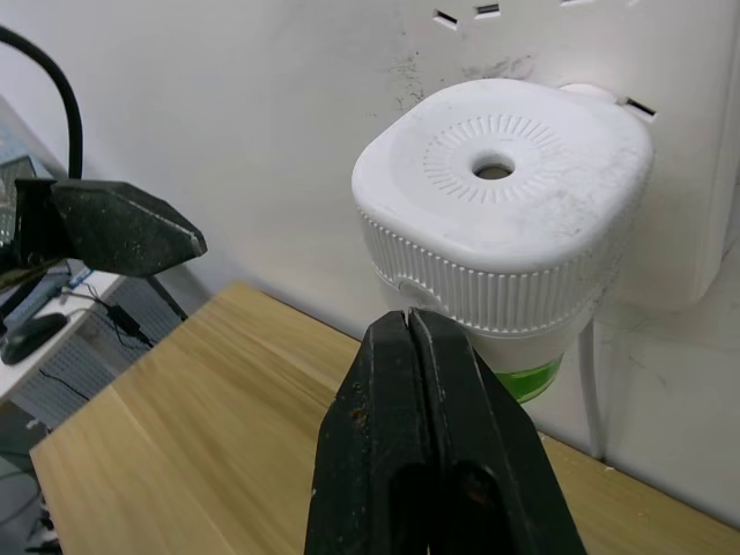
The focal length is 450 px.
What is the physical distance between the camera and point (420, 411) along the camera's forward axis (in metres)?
0.065

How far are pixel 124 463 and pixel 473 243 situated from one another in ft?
1.612

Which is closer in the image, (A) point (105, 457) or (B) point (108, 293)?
(A) point (105, 457)

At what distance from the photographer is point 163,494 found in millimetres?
404

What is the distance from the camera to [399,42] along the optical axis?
0.164m

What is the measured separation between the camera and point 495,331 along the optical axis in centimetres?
8.7

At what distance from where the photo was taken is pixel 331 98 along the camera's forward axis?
22.4 centimetres

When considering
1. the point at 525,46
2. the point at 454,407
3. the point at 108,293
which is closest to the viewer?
the point at 454,407

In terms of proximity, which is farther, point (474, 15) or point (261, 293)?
point (261, 293)

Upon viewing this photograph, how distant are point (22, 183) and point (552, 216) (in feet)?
0.504

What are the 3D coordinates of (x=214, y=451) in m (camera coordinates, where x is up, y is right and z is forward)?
(-0.158, -0.147, 0.423)

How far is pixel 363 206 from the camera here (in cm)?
9.4

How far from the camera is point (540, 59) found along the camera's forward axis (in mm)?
121

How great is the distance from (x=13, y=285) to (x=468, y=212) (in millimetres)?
150

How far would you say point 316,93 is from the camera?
231 mm

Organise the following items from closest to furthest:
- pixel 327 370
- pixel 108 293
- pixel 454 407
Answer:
pixel 454 407 → pixel 327 370 → pixel 108 293

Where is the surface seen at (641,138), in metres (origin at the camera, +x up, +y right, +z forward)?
(0.028, 0.053, 0.086)

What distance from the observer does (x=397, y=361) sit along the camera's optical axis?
72 mm

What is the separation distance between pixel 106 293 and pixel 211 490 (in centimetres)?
57.2

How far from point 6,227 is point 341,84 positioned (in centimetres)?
14.5

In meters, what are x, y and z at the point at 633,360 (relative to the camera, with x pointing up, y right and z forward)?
(-0.036, 0.124, 0.212)

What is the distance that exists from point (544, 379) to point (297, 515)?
302mm
